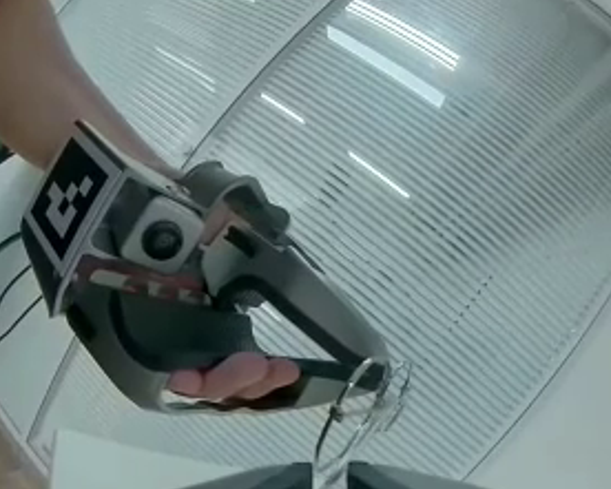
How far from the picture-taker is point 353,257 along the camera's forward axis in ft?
2.647

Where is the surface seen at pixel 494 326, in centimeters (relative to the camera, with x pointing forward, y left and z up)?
(69.5, -44.3, -18.3)

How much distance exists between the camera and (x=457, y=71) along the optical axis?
831 millimetres

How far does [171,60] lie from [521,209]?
3.741ft

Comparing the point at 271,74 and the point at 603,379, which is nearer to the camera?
the point at 603,379

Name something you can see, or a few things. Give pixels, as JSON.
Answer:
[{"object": "glasses", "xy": [353, 408]}]

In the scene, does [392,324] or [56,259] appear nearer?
[56,259]

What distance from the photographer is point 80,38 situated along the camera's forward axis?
1.204m

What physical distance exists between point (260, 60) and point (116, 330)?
3.374ft

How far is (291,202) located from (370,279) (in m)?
0.284

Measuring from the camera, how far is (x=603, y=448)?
42.9cm

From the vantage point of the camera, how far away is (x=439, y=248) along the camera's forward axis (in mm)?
762

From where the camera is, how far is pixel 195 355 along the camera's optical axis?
128 millimetres

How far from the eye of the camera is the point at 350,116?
2.866 feet

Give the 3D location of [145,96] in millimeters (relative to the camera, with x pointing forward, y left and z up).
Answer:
(1039, 527, 498)

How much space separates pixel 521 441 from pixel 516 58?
1.003 m

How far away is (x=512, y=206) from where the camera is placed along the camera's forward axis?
0.738m

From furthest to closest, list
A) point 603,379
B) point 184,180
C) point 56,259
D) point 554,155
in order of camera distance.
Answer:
1. point 554,155
2. point 603,379
3. point 184,180
4. point 56,259
